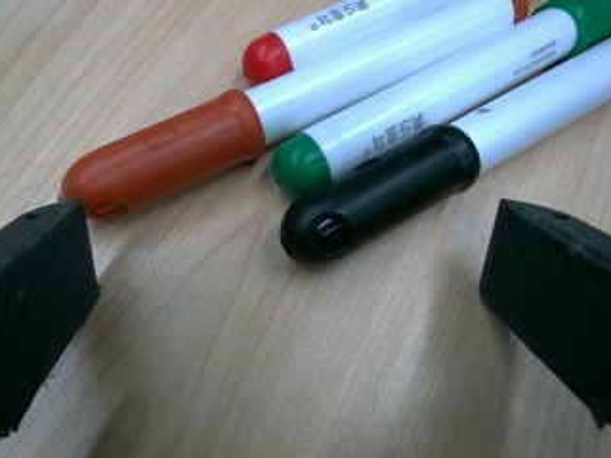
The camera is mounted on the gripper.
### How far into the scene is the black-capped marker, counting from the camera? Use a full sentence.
The camera is separated from the black-capped marker by 0.088 meters.

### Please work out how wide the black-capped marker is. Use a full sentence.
In reality, the black-capped marker is 0.014 meters wide.

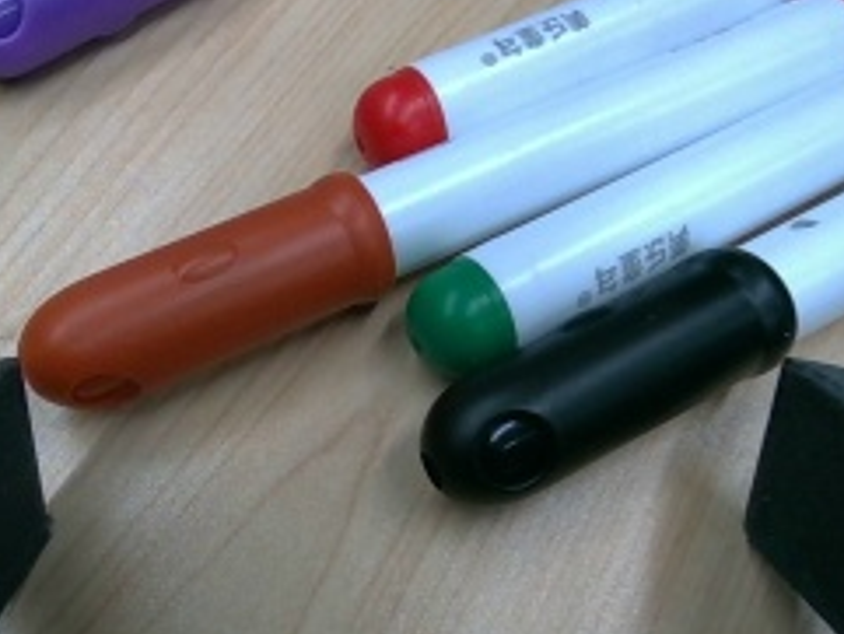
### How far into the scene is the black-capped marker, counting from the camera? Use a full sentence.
The camera is separated from the black-capped marker by 0.086 meters.

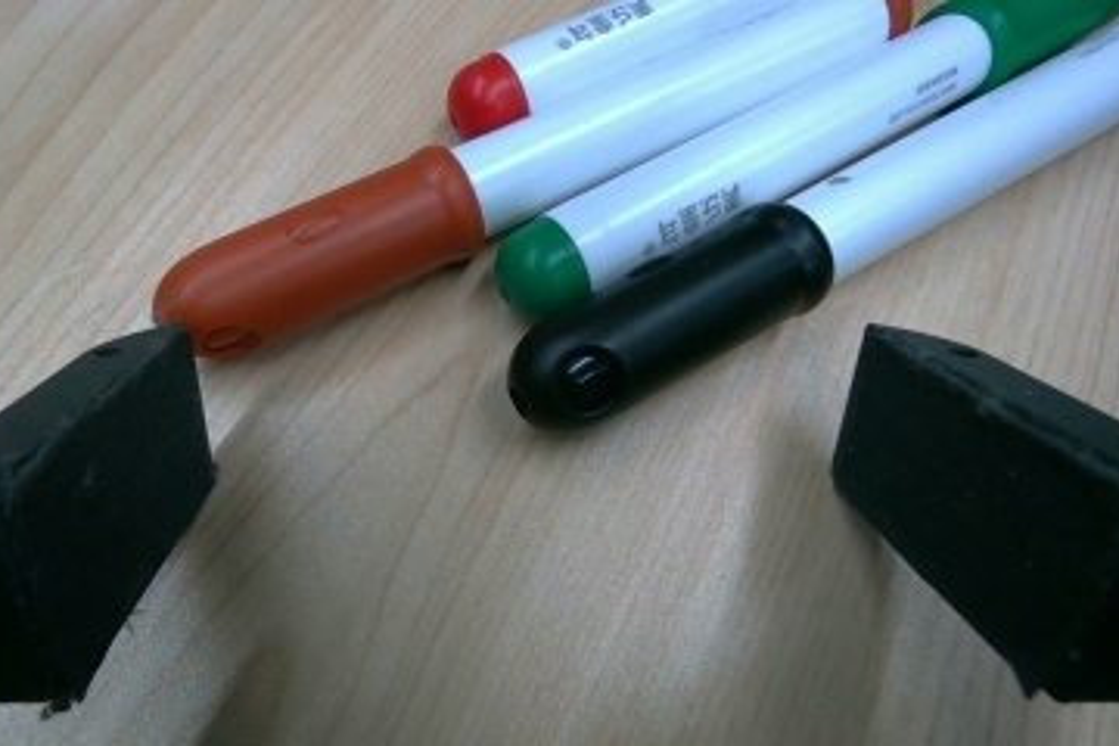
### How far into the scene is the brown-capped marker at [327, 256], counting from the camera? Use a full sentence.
The camera is separated from the brown-capped marker at [327, 256] by 0.093 meters.

